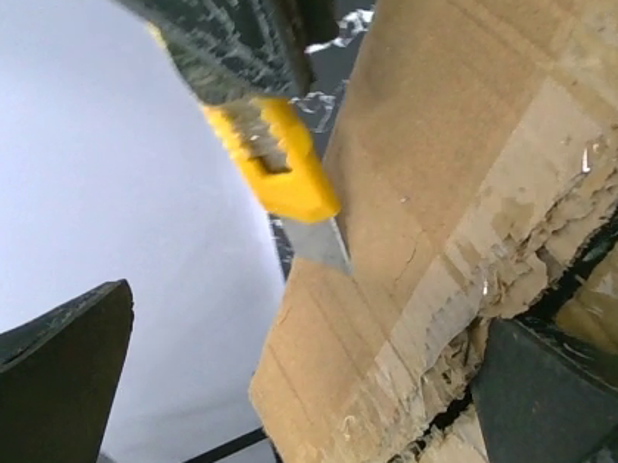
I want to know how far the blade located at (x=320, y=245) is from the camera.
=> 17.1 cm from the camera.
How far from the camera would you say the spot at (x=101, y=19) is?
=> Approximately 60.1 cm.
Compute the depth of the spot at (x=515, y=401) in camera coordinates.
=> That's 11.3 cm.
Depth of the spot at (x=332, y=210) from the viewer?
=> Around 15.9 cm.
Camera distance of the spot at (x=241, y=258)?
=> Looks like 63.6 cm.
